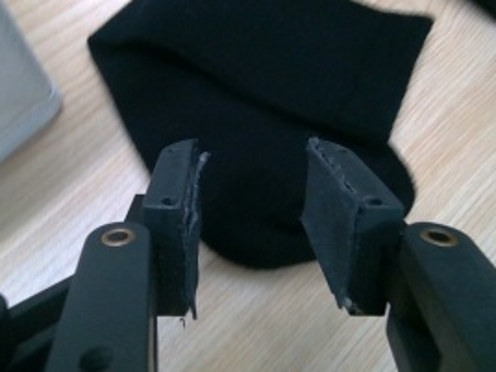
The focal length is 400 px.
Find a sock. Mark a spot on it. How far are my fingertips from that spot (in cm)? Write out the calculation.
Where the fingertips would meet: pixel (245, 176), depth ≈ 11.4 cm
Sock: pixel (250, 63), depth ≈ 16.4 cm
Forward = object depth − fingertip depth = 16.4 − 11.4 = 5.0 cm
Right of the fingertips ≈ 0.7 cm
Down from the fingertips ≈ -4.3 cm
Total distance = √(forward² + right² + down²) = √(5.0² + 0.7² + (-4.3)²) = 6.6 cm
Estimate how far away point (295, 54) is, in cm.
16.9
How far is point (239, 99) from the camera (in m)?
0.16
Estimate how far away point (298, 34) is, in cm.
17.3
